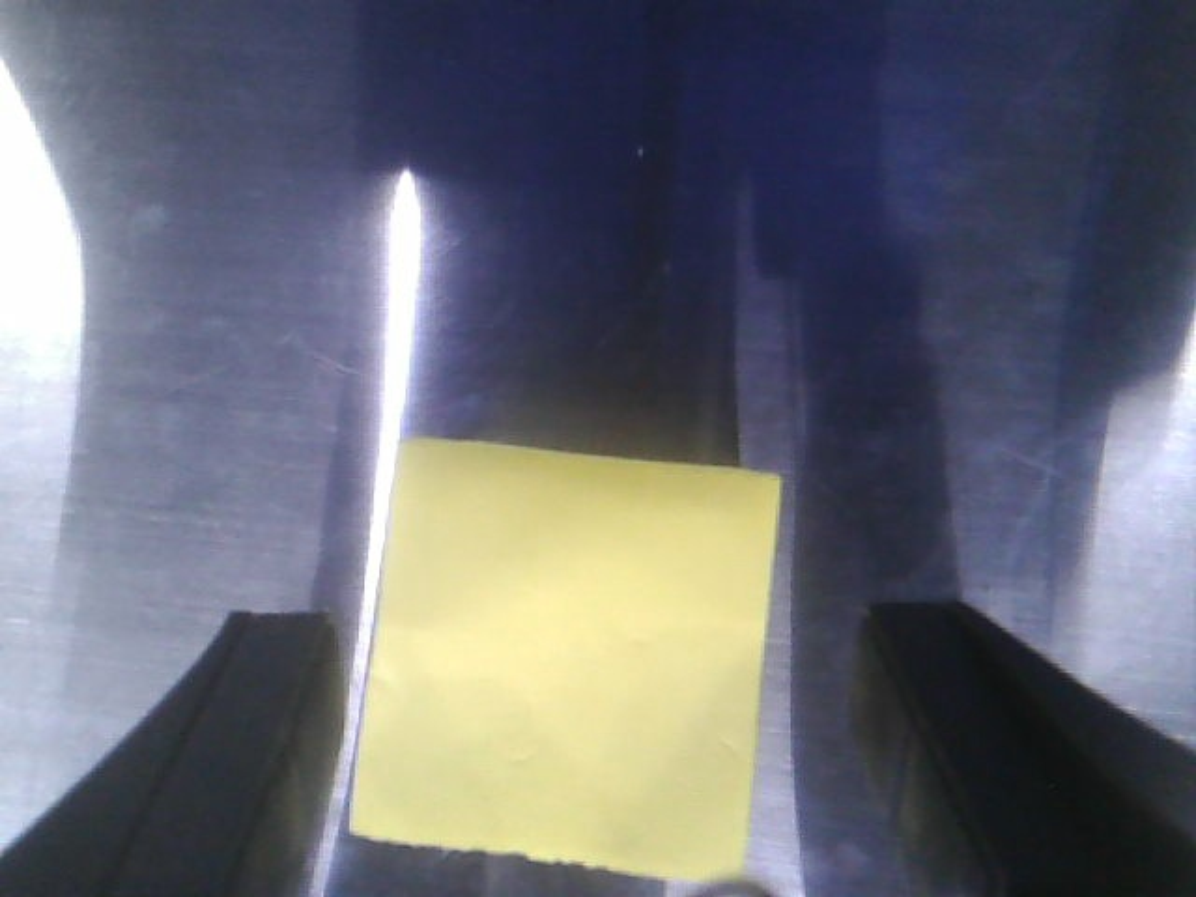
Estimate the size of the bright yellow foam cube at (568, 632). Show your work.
Actual size ≈ 6.3 cm
Edge pixels: (546, 860), (586, 454)
Apparent size = sqrt((586 - 546)^2 + (860 - 454)^2) = 408 px
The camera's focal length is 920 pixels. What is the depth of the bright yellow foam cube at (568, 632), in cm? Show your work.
Distance from the camera = focal length * actual size / apparent size = 920 * 6.3 / 408 = 14.2 cm
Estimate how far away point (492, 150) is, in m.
0.21
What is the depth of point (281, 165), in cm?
21.2
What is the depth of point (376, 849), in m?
0.20
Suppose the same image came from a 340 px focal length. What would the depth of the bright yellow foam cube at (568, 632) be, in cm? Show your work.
Distance from the camera = focal length * actual size / apparent size = 340 * 6.3 / 408 = 5.2 cm
